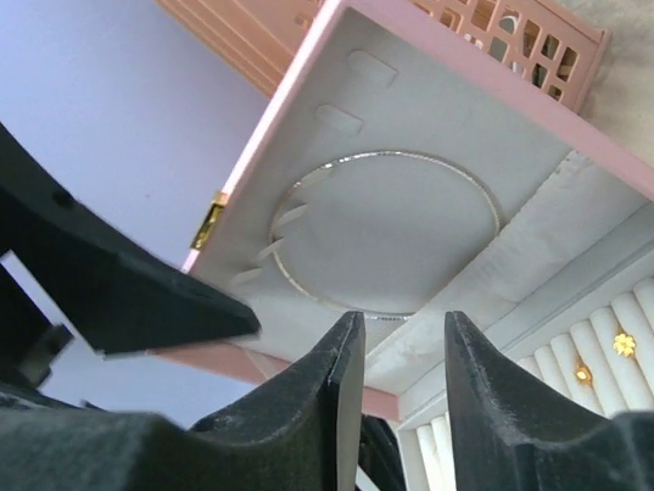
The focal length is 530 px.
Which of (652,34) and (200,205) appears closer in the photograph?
(652,34)

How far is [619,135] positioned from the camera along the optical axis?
0.340 meters

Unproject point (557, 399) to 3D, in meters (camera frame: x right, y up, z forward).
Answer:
(0.037, -0.025, 0.079)

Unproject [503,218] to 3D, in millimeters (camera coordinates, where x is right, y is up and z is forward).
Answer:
(84, 13, 244)

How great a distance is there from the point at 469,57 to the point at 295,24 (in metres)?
0.201

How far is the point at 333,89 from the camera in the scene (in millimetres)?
201

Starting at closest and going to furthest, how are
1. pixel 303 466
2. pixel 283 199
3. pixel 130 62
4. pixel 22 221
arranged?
1. pixel 303 466
2. pixel 22 221
3. pixel 283 199
4. pixel 130 62

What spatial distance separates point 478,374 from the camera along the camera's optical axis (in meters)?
0.092

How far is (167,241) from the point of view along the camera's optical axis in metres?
0.669

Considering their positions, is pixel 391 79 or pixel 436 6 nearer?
pixel 391 79

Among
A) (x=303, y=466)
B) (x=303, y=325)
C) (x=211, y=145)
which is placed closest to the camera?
(x=303, y=466)

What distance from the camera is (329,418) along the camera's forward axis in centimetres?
8.2

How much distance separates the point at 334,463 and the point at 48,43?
1.918ft

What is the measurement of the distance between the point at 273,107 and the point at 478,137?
3.21 inches

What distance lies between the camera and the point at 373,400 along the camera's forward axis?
13.67 inches

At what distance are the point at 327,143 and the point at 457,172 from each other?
57mm

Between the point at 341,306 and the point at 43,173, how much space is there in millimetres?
153

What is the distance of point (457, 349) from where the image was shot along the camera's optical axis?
10.9cm

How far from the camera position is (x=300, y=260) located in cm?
26.8

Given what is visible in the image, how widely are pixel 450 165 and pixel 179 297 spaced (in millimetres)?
120

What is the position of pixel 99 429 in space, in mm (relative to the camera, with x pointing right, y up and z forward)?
(-14, -12, 36)

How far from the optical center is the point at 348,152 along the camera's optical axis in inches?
8.71

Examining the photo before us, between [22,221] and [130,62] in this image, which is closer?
[22,221]
